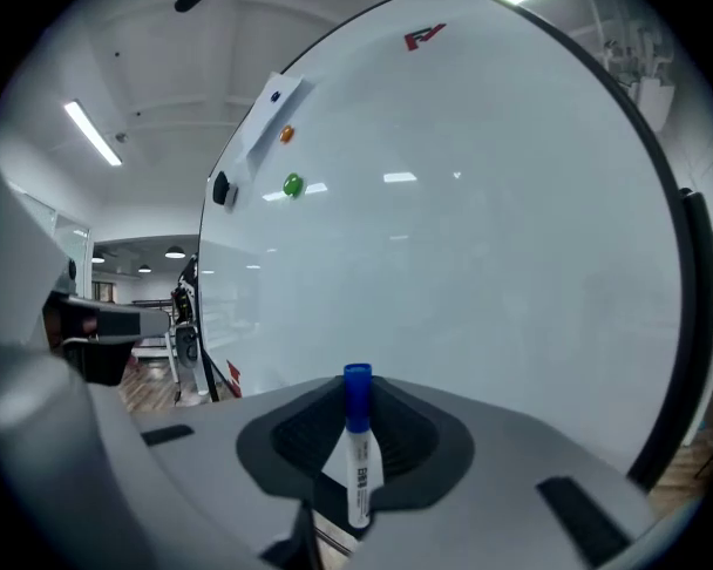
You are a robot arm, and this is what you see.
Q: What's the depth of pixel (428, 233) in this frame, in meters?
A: 0.11 meters
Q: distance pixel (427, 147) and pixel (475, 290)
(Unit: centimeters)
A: 11 centimeters
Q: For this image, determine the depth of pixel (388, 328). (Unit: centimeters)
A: 13 centimeters
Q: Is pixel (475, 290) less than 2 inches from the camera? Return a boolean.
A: False
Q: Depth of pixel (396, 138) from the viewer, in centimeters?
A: 12 centimeters
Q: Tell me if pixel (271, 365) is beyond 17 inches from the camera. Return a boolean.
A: False
